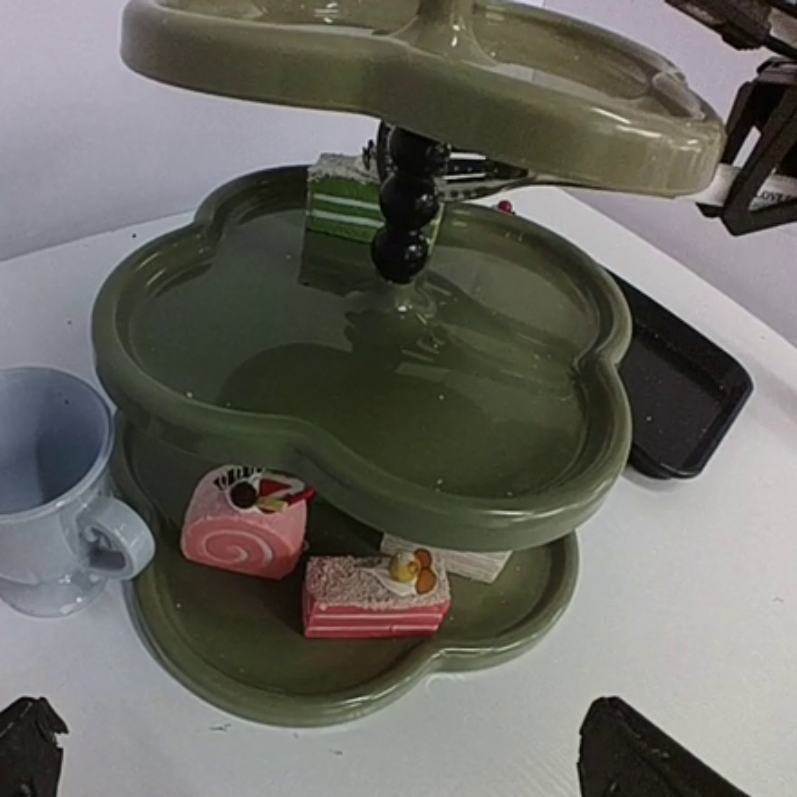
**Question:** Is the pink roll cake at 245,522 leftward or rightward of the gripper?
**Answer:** For the pink roll cake at 245,522, it's left.

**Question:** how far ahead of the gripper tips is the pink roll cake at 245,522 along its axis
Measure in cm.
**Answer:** Roughly 16.8cm ahead of the tips.

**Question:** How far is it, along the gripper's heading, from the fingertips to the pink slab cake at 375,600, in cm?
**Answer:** Estimated 14.7cm.

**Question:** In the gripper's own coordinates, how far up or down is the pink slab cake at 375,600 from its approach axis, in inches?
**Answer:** It's 3.9in down in the gripper's frame.

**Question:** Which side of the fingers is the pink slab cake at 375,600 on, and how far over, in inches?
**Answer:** Something like 0.9in right.

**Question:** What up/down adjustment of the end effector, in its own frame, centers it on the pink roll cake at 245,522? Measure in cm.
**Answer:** It's 7.1cm down.

